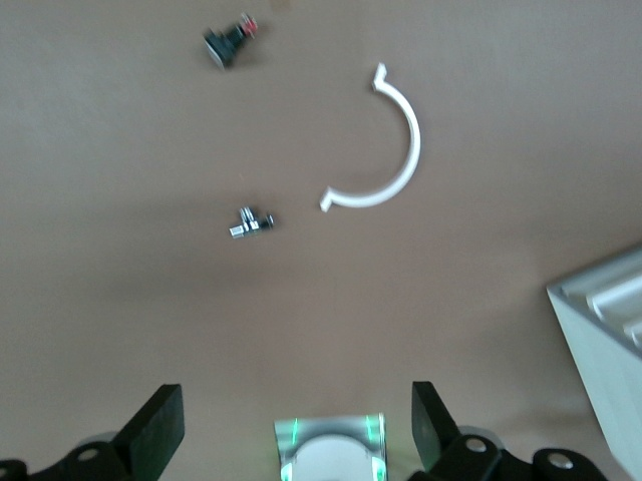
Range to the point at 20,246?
~563 mm

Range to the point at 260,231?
~556 mm

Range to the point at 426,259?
~571 mm

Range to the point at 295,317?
~601 mm

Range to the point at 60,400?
~652 mm

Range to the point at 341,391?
~646 mm

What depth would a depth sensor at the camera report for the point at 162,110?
~503 mm

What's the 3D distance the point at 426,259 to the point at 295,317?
~217 mm

